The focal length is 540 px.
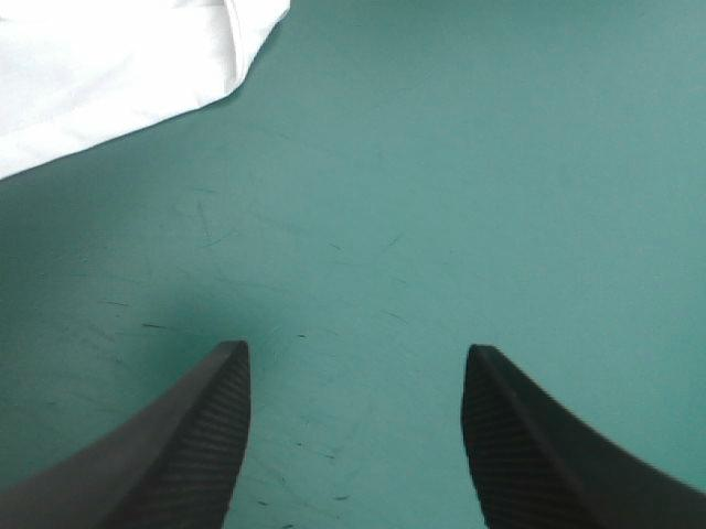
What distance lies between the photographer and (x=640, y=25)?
408 millimetres

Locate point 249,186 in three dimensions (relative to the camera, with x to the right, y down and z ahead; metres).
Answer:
(-0.059, -0.030, 0.315)

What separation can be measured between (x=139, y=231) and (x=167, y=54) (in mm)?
101

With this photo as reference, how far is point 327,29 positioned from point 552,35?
0.534ft

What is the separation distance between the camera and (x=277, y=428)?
0.994 ft

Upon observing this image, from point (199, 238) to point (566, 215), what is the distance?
0.787 ft

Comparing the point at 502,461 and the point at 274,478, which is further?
the point at 274,478

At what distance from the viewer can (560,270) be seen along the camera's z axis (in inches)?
14.32

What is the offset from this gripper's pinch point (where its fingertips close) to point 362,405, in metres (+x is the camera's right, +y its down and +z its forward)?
(0.005, 0.064, 0.195)

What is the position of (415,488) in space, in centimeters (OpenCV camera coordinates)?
(3.7, 14.6, 32.0)

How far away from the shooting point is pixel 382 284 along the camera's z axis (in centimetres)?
32.9

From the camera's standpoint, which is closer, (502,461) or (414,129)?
(502,461)

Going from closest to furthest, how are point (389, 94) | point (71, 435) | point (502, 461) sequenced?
point (502, 461) → point (71, 435) → point (389, 94)

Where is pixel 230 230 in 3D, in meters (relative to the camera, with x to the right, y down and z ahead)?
(-0.069, -0.005, 0.309)

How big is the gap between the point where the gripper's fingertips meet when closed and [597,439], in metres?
0.053

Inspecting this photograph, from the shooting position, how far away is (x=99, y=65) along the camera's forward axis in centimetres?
29.7

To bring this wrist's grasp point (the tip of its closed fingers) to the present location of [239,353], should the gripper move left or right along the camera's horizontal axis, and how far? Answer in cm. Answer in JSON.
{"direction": "left", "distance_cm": 2.4}

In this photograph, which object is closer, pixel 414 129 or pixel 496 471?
pixel 496 471

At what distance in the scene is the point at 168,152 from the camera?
305 millimetres

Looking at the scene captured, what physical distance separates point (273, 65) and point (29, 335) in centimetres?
19.8

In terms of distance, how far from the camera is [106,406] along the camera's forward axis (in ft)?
0.925

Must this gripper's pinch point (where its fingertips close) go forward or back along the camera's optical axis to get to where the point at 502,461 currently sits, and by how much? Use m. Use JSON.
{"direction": "back", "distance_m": 0.026}

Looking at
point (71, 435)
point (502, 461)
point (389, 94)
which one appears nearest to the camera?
point (502, 461)

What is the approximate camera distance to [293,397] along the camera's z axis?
30.7cm

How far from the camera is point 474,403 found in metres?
0.113

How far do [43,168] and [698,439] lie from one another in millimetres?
445

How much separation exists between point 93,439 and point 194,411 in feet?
0.755
